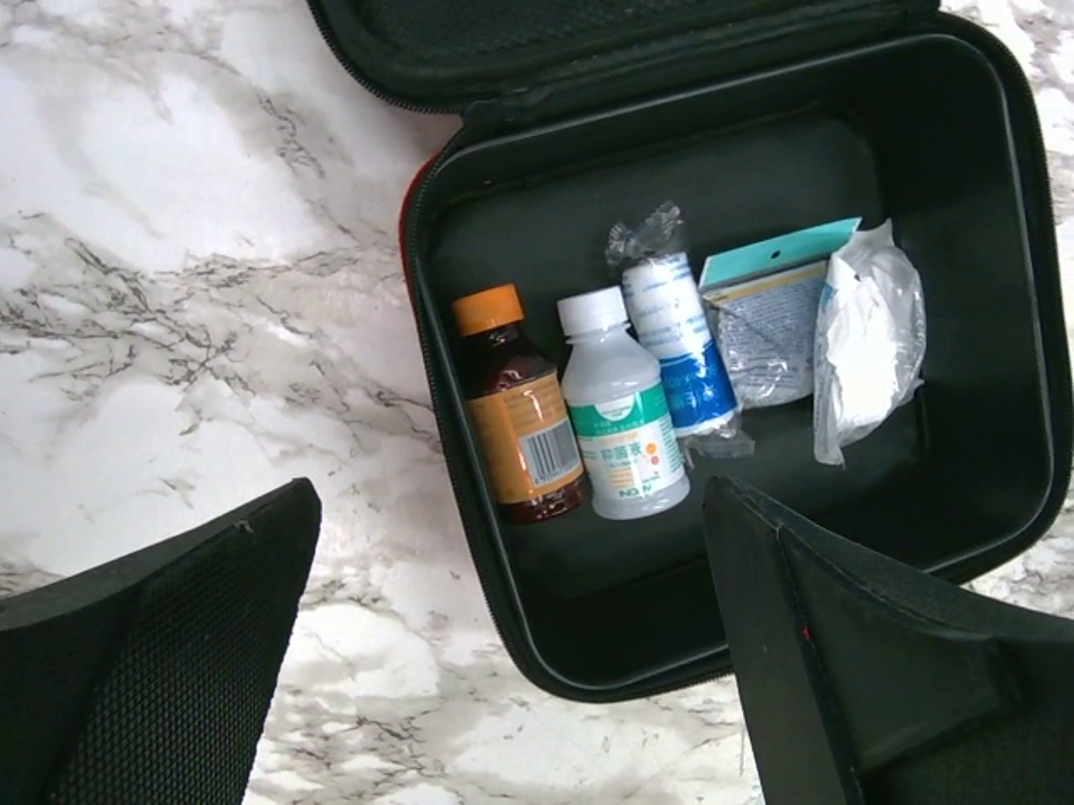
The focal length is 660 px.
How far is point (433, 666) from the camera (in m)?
0.337
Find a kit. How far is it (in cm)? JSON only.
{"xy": [940, 151], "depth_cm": 29.4}
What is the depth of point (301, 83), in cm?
28.8
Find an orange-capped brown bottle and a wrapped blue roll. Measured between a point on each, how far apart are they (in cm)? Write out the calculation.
Orange-capped brown bottle: at (517, 420), depth ≈ 27.5 cm
Wrapped blue roll: at (675, 336), depth ≈ 29.5 cm
Difference in the image plane ≈ 7.9 cm
Depth difference = 29.5 - 27.5 = 2.0 cm
Distance = √(difference in the image plane² + depth difference²) = √(7.9² + 2.0²) = 8.1 cm
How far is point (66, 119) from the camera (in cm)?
27.5
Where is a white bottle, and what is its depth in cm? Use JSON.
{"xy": [621, 416], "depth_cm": 28.1}
